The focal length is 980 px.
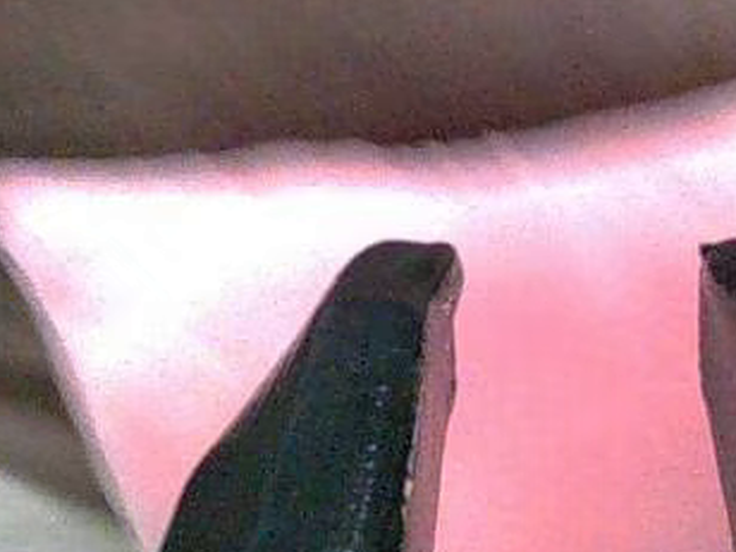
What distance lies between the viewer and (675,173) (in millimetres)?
267

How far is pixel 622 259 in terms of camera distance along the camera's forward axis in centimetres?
25.0

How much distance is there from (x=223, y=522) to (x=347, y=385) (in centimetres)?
1.2

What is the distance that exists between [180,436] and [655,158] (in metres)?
0.152

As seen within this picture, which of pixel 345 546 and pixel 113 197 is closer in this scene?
pixel 345 546

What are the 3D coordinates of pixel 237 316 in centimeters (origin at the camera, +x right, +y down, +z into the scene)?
(-3.3, 1.0, 26.1)

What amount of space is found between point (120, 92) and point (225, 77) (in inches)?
1.27

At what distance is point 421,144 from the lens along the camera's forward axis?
28.9cm

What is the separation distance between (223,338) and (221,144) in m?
0.064

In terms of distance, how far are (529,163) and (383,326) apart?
206 millimetres

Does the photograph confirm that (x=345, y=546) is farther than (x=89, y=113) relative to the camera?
No

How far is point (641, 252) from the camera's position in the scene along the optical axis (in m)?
0.251

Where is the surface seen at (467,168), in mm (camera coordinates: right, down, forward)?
(28, -31, 274)

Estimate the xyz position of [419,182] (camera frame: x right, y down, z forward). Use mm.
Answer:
(15, -26, 267)

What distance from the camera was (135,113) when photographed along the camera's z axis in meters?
0.295

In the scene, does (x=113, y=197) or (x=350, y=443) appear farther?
(x=113, y=197)

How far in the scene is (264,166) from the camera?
0.966ft

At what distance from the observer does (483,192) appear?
26.1 centimetres

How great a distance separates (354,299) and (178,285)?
0.634 ft

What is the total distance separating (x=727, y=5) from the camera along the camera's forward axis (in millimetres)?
277

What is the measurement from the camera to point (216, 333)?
0.865ft
